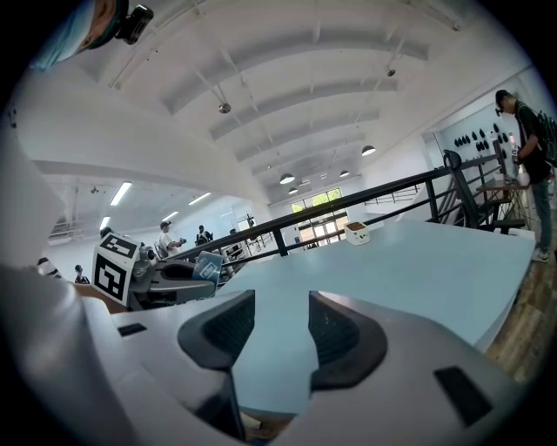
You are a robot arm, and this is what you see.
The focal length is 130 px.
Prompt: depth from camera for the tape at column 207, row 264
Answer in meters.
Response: 0.217 m

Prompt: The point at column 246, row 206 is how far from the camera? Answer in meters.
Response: 5.451 m

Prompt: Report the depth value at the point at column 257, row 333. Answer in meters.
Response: 0.284 m

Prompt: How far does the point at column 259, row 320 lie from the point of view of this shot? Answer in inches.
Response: 13.1 in

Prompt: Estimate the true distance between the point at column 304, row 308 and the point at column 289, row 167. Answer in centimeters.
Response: 608.3 cm

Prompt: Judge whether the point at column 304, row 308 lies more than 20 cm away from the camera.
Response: yes

